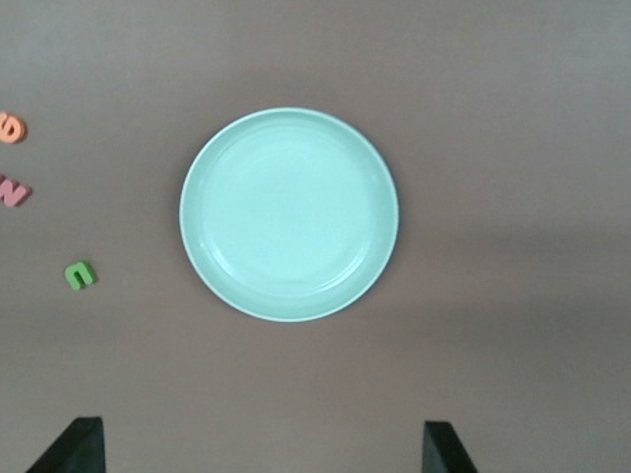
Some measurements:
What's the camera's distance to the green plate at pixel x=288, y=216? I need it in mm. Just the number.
513
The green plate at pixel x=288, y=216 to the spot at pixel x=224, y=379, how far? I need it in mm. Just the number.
185
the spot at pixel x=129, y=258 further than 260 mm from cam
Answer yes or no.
Yes.
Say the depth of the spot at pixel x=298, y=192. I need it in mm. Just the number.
508
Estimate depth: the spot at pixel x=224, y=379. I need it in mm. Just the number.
555
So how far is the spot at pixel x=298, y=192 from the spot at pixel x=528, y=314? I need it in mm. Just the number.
258
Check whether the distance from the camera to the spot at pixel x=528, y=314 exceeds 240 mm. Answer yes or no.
Yes.
